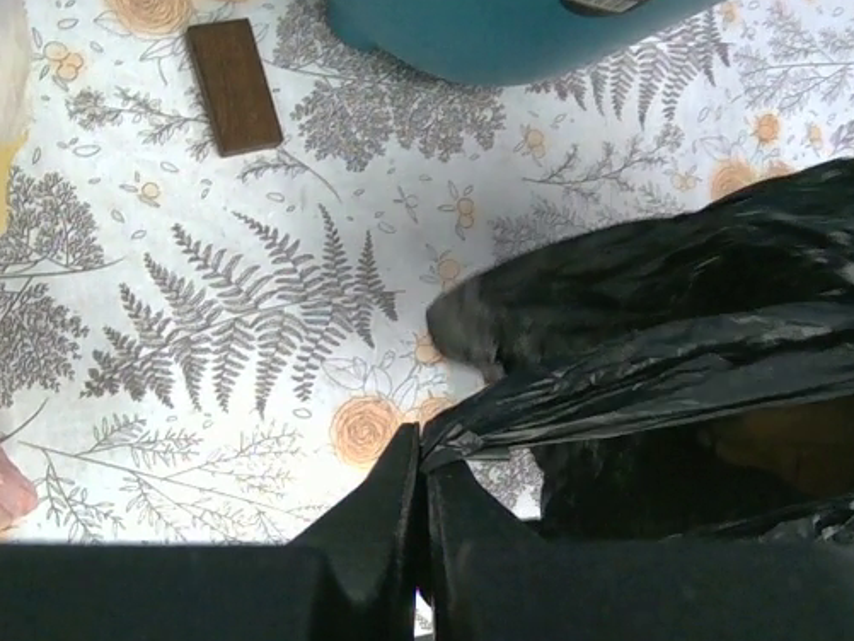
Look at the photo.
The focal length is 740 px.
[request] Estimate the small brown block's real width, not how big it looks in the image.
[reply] 1.2 inches
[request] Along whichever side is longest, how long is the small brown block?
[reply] 2.4 inches
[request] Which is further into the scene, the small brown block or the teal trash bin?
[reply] the small brown block
